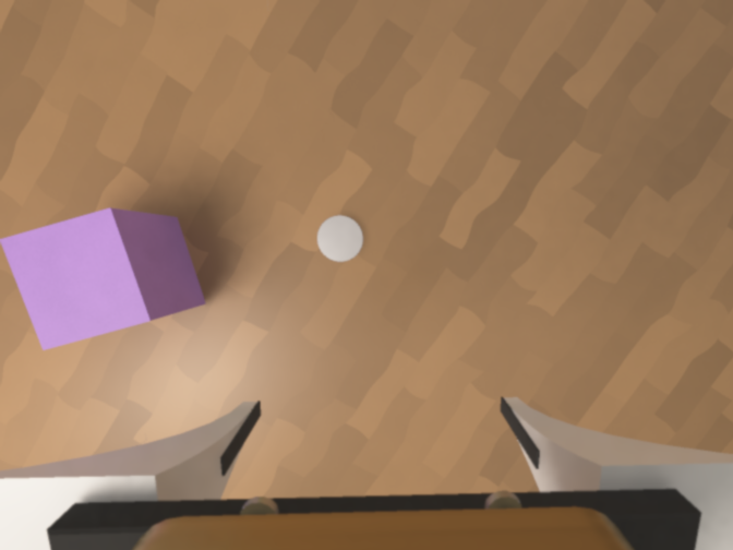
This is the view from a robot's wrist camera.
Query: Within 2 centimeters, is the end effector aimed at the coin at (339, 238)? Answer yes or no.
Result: No.
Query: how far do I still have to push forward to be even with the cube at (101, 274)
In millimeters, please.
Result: Close to 68 millimeters.
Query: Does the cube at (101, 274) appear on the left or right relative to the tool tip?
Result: It's left for the cube at (101, 274).
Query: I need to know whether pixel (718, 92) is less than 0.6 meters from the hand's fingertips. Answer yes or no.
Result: Yes.
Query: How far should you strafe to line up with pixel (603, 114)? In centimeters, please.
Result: Should be 11.8 centimeters right.
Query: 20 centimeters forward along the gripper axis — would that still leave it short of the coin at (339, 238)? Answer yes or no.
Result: No.
